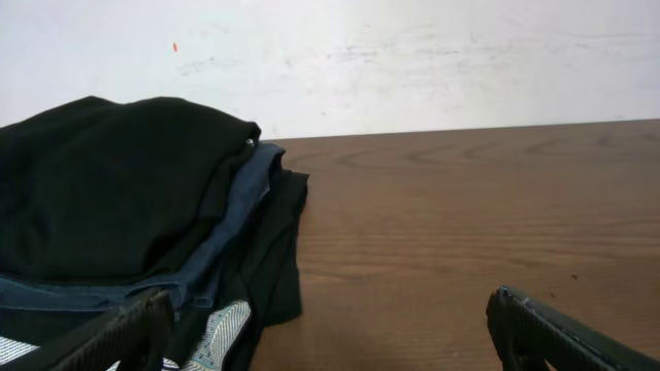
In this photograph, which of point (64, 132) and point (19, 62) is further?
point (19, 62)

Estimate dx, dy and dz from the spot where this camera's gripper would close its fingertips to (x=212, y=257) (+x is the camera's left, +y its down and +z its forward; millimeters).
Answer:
(86, 18, 148)

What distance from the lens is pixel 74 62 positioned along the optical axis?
519 mm

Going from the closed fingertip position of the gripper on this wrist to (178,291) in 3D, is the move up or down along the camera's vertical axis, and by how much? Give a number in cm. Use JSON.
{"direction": "down", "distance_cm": 3.5}

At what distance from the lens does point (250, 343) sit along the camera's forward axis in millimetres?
260

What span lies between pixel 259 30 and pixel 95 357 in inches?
20.76

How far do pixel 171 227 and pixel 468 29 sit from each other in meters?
0.519

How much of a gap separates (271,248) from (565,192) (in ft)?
1.281

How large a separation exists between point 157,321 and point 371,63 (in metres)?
0.527

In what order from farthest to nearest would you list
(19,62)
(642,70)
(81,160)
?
(642,70)
(19,62)
(81,160)

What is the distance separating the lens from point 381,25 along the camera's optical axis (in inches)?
20.34

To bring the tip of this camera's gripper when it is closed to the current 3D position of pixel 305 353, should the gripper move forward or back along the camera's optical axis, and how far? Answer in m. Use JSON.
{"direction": "forward", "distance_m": 0.164}

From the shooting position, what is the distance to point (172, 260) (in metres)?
0.225

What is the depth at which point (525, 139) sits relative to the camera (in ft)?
1.896

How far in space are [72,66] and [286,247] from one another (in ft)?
1.593

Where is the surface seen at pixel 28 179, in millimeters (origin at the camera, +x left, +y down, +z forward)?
(222, -5, 242)

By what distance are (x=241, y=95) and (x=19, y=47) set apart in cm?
33.5

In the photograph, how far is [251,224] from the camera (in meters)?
0.309

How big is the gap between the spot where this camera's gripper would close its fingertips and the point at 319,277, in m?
0.237

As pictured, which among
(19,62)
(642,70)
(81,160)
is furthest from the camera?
(642,70)

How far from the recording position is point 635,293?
29.8cm

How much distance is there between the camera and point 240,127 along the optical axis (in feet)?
1.135

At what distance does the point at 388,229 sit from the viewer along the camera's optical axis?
0.386m

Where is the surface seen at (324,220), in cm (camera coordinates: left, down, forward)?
(1.0, 4.0, 40.3)

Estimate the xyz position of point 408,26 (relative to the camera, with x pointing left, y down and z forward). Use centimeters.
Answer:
(-11.8, -25.0, 52.0)

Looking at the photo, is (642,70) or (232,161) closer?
(232,161)
